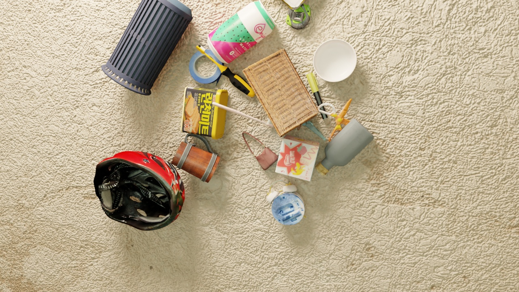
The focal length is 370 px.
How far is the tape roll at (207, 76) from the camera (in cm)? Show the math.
Endpoints: (205, 49), (205, 83)
True size ≈ 9.3 cm
Size in pixels = 83 − 49 = 34 px
Distance = focal length × true size ÷ size in pixels = 370 × 9.3 ÷ 34 = 101.2 cm
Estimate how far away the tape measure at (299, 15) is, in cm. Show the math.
Endpoints: (303, 3), (303, 28)
True size ≈ 6.2 cm
Size in pixels = 28 − 3 = 25 px
Distance = focal length × true size ÷ size in pixels = 370 × 6.2 ÷ 25 = 91.8 cm
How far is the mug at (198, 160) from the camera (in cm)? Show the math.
Endpoints: (178, 147), (216, 167)
True size ≈ 11.7 cm
Size in pixels = √((216 − 178)² + (167 − 147)²) = 43 px
Distance = focal length × true size ÷ size in pixels = 370 × 11.7 ÷ 43 = 100.7 cm
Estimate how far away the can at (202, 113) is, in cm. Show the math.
Endpoints: (205, 88), (205, 136)
True size ≈ 12.9 cm
Size in pixels = 136 − 88 = 48 px
Distance = focal length × true size ÷ size in pixels = 370 × 12.9 ÷ 48 = 99.4 cm
